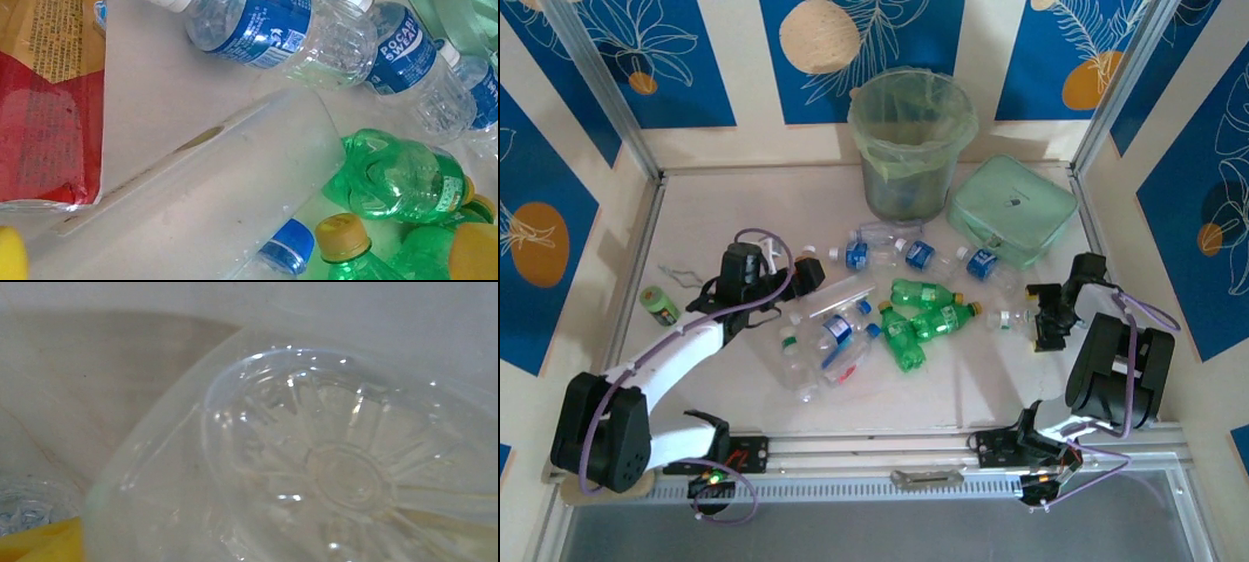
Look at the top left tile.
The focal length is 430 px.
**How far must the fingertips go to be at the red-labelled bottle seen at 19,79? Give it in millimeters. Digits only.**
95

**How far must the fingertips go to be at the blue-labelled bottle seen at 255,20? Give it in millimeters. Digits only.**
147

